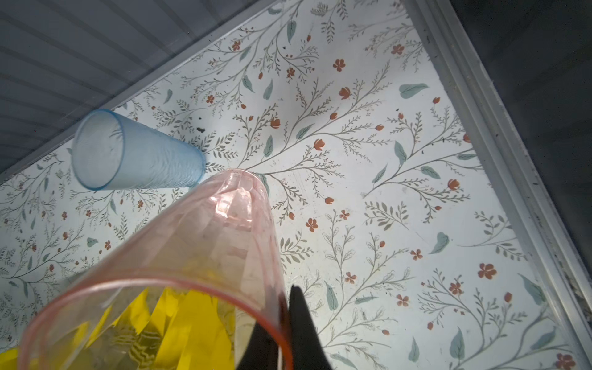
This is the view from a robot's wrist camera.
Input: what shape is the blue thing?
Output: a slightly tapered cylinder
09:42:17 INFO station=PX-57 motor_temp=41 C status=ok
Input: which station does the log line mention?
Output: the log line mentions station PX-57.
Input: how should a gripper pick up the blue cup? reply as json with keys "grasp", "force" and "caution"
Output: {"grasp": "close the fingers across the sides of the cup, around the middle", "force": "gentle", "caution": "don't squeeze hard, the thin wall could bend or crack, and it may roll if nudged"}
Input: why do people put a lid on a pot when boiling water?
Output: a lid traps heat and steam, so the water boils faster and uses less energy.
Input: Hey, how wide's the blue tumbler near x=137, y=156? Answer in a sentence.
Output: The physical width of the blue tumbler near x=137, y=156 comes out to 7.3 cm.
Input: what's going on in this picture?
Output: a see-through pinkish cup is right up close to the camera by some black gripper parts, with a blue cup and something yellow nearby on a floral patterned surface.
